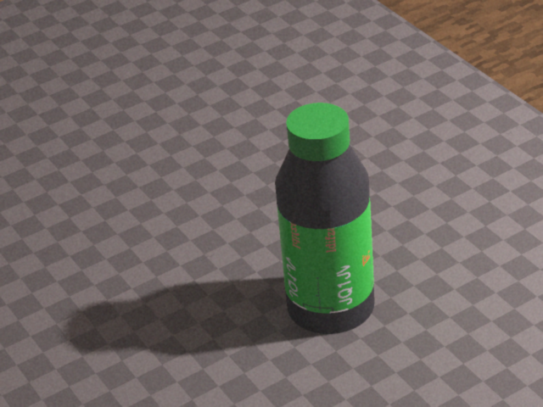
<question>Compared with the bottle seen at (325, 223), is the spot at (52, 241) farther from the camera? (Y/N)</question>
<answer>Y.</answer>
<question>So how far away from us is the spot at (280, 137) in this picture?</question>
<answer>89.4 cm.</answer>
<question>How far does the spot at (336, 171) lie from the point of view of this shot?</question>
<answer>70.1 cm.</answer>
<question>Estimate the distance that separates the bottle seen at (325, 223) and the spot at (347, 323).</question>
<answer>7.0 cm.</answer>
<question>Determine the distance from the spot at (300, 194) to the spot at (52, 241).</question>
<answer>19.2 cm.</answer>
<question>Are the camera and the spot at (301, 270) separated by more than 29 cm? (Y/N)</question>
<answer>Y.</answer>
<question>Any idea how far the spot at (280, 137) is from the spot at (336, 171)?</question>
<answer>19.7 cm.</answer>
